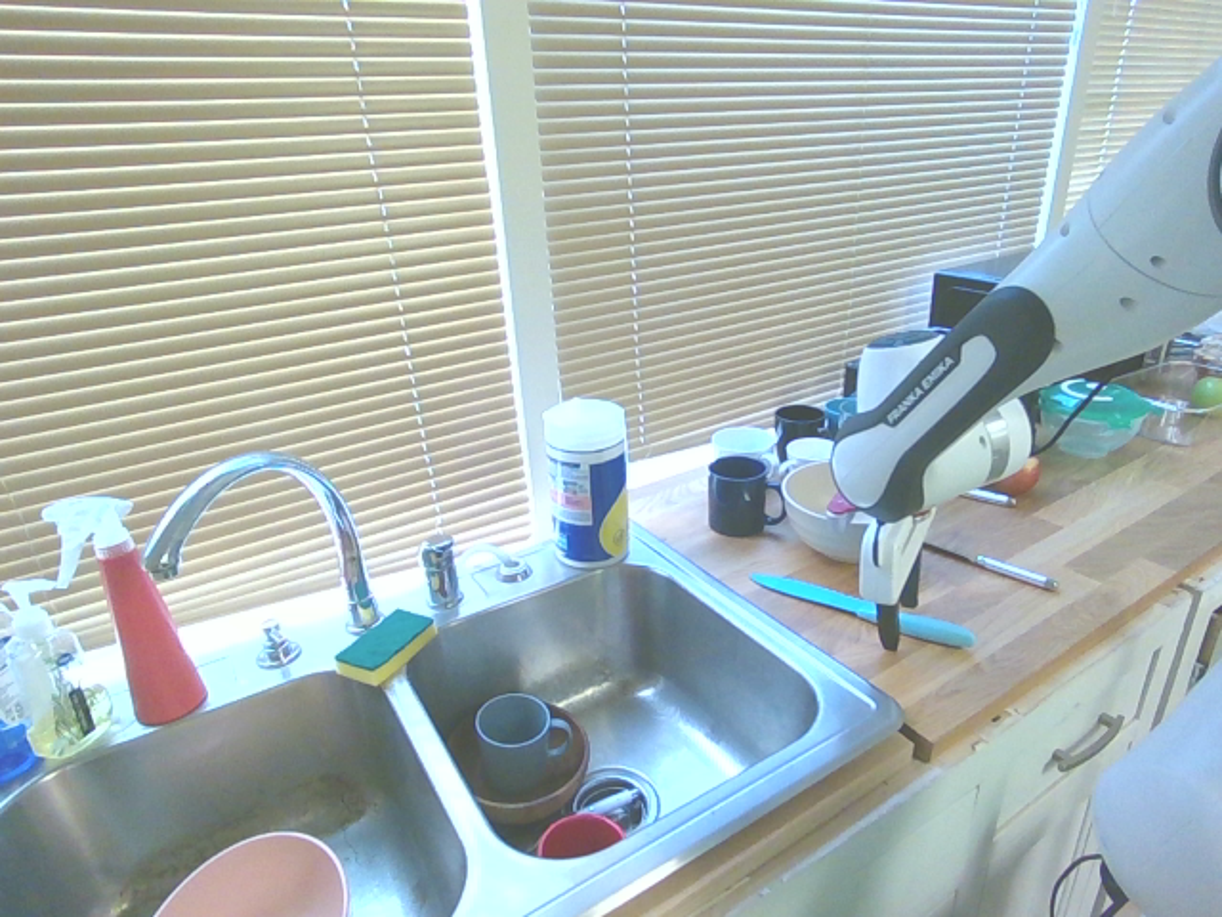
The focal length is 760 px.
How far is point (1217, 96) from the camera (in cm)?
39.0
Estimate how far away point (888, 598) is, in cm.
75.5
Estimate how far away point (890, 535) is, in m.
0.75
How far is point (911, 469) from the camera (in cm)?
60.3
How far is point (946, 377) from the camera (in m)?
0.55
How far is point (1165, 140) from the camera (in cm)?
41.4
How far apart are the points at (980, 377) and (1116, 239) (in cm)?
11.5
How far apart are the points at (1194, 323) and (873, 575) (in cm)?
36.1
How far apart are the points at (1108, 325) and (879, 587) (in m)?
0.35
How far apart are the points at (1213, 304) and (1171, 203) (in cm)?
7.8
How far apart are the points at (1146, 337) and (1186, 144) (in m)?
0.12
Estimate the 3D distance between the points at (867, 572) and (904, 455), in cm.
19.4
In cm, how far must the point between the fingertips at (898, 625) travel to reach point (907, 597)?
4.2
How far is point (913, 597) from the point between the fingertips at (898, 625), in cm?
4.3
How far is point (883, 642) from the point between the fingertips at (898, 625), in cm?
4.9
